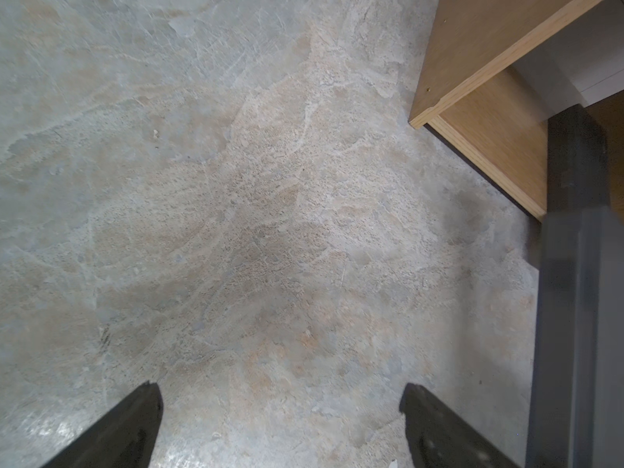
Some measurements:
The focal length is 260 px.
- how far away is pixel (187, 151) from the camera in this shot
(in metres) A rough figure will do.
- Approximately 0.16 metres.
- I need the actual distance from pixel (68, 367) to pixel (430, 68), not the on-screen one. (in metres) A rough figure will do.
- My estimate is 0.35 metres.
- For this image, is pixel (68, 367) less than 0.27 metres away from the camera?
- Yes
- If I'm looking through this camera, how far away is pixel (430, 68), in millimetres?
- 275 millimetres or so.
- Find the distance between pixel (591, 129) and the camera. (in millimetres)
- About 342 millimetres.
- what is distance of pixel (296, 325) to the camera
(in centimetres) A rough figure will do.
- 17 centimetres, roughly.
